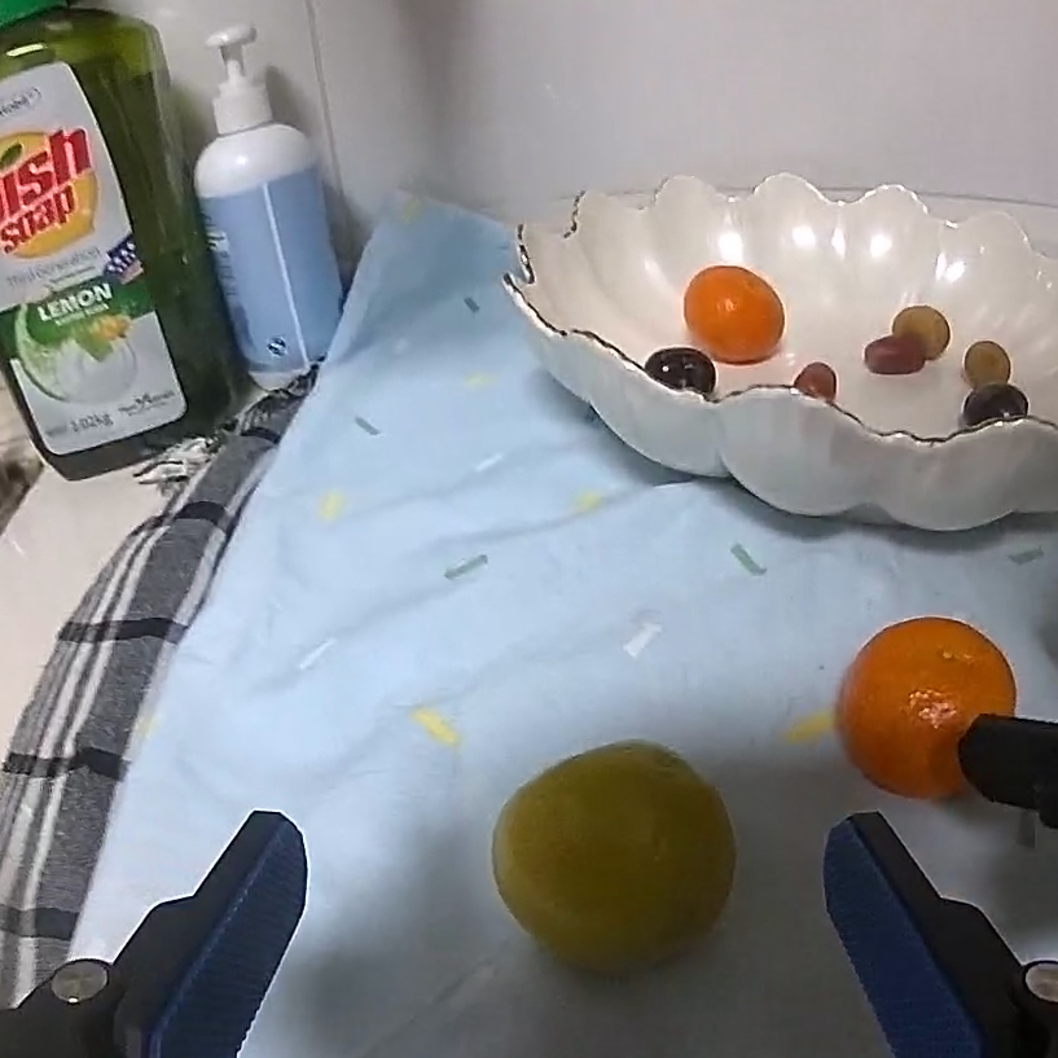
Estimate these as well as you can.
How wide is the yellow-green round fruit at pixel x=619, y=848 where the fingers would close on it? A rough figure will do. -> 5 centimetres
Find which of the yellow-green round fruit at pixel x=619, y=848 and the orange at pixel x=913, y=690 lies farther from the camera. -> the orange
